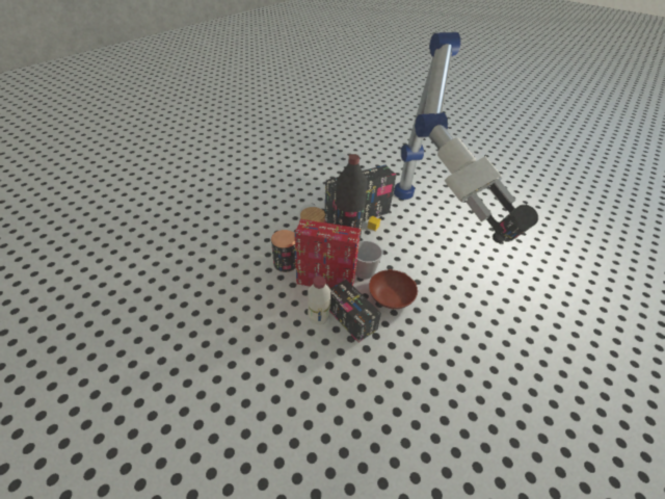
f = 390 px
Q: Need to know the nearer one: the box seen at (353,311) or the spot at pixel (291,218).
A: the box seen at (353,311)
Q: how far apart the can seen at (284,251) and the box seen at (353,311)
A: 0.267 meters
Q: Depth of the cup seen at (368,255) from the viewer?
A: 1.155 meters
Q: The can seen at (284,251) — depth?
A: 1.075 meters
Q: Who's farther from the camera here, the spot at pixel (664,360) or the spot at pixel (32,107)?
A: the spot at pixel (32,107)
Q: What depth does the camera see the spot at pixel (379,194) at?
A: 1.274 meters
